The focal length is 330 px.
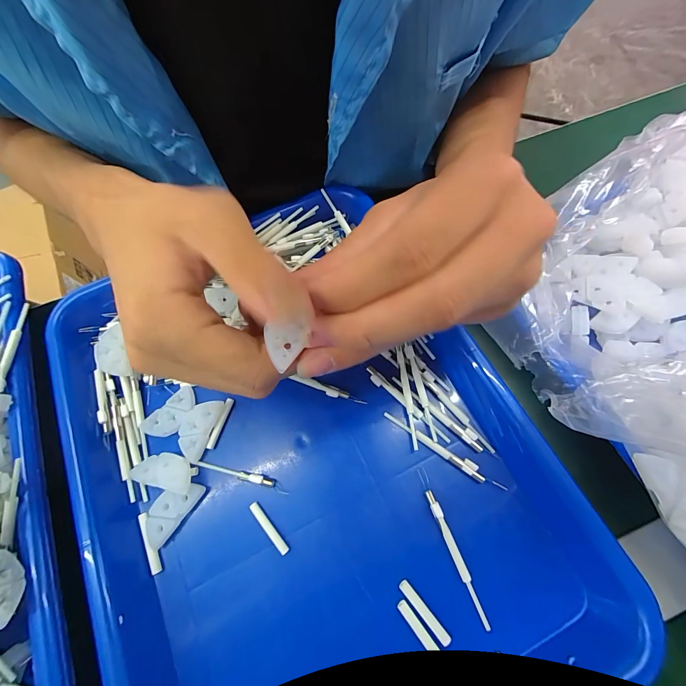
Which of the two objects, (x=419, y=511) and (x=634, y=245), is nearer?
(x=419, y=511)

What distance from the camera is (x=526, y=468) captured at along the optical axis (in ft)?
0.632

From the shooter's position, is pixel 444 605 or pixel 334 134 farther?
pixel 334 134

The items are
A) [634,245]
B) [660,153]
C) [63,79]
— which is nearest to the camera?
[63,79]

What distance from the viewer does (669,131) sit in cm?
26.3

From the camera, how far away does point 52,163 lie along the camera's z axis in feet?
0.635

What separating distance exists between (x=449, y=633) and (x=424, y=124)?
299mm

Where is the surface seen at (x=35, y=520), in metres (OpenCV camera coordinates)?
(-0.166, 0.096, 0.178)

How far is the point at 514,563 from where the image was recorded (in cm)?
18.4

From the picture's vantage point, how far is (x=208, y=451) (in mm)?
214

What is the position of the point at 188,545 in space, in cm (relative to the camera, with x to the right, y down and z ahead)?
(-9.2, 12.1, 19.8)

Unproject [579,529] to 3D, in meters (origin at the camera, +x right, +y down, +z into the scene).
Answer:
(0.124, 0.098, 0.174)

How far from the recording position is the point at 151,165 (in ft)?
0.630

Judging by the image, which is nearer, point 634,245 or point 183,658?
point 183,658

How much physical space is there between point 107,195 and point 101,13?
0.069 metres

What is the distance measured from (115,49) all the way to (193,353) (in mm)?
139

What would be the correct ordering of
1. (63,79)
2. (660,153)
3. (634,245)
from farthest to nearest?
(634,245), (660,153), (63,79)

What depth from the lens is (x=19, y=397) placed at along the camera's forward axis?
0.201 meters

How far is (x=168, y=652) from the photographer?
0.175 m

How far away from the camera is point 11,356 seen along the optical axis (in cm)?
20.9

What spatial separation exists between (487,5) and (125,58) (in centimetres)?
17.8

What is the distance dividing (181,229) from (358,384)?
141 mm
